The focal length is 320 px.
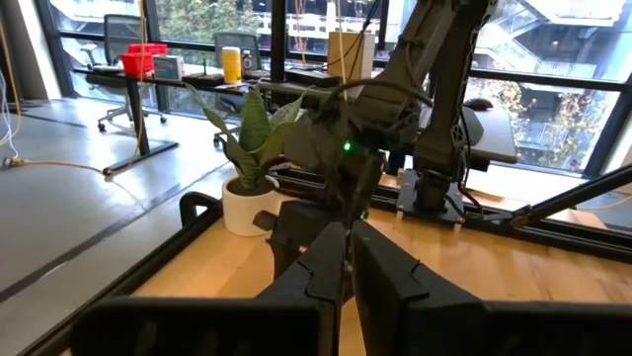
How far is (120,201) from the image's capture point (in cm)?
225.4

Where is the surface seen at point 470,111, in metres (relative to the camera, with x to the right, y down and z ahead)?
(0.542, -0.251, 1.137)

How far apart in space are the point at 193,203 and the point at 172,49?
11.999 ft

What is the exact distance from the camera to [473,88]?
3120 millimetres

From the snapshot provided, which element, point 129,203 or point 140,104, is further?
point 140,104

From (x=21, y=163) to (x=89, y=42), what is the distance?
1973 mm

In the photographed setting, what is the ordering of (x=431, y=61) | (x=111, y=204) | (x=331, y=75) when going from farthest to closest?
1. (x=111, y=204)
2. (x=331, y=75)
3. (x=431, y=61)

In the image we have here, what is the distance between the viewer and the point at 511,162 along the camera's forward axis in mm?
801

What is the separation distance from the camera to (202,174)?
2.74 metres

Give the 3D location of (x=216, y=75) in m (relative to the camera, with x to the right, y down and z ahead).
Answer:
(-0.679, -0.702, 2.115)

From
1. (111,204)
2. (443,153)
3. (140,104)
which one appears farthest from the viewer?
(140,104)

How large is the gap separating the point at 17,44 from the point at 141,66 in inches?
117.16

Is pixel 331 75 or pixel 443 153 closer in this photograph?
pixel 443 153

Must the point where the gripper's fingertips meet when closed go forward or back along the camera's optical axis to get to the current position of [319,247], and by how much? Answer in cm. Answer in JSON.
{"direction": "back", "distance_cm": 2.5}

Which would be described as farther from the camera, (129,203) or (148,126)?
(148,126)

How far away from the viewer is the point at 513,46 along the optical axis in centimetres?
289.4

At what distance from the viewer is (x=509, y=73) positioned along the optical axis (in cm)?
298.0

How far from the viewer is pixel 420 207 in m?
0.63

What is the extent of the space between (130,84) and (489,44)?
3128mm

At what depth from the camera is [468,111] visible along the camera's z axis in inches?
44.72

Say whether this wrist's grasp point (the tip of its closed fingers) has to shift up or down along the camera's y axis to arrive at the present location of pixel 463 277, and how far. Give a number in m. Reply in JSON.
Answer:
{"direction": "down", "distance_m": 0.128}

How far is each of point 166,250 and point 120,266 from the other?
58.48 inches

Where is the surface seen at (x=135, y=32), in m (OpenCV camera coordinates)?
(-2.015, -1.641, 3.480)

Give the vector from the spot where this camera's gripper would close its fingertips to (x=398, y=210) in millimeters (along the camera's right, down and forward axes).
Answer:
(144, 36, 513)

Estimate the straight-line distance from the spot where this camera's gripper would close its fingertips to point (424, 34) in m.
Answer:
0.34

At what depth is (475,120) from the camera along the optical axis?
3.404 feet

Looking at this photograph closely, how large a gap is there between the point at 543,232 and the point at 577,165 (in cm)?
330.2
